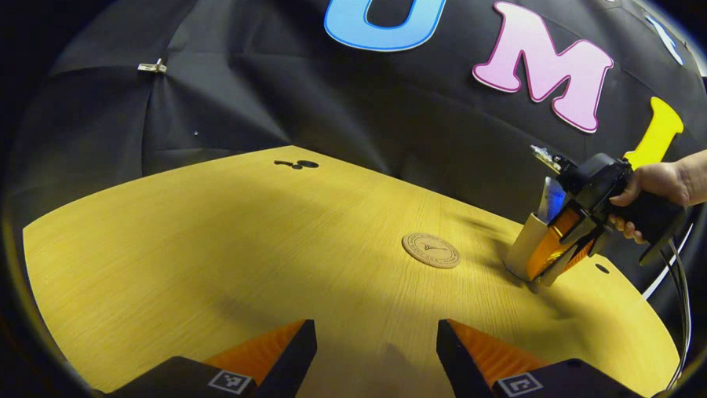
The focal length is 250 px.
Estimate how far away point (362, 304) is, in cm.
21.4
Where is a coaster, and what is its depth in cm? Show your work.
Pixel: (431, 250)
Edge pixels: (402, 237), (459, 263)
Span in the image = √((459 − 402)² + (263 − 237)²) = 63 px
Real span ≈ 9.2 cm
Depth = focal length × real span ÷ span in the image = 250 × 9.2 ÷ 63 = 36.5 cm
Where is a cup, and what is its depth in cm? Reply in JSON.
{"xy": [526, 250], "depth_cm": 33.9}
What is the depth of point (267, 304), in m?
0.17
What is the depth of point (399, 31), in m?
0.43
